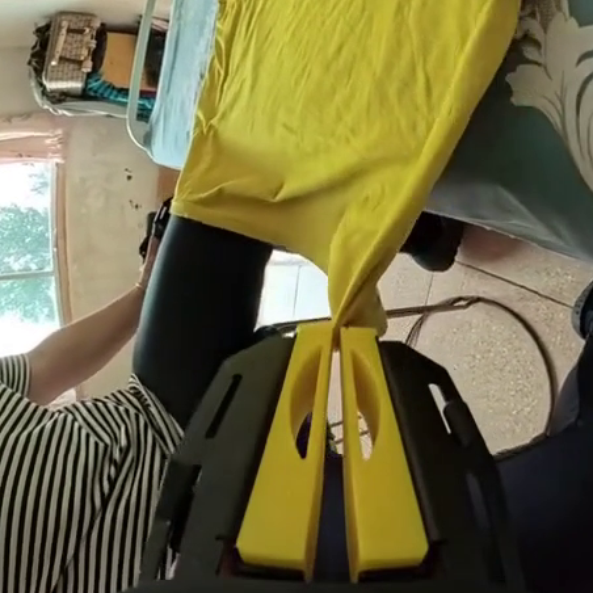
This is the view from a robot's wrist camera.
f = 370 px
Input: Farther one, the surface at (x=8, y=236) or the surface at (x=558, y=362)?
Output: surface at (x=8, y=236)
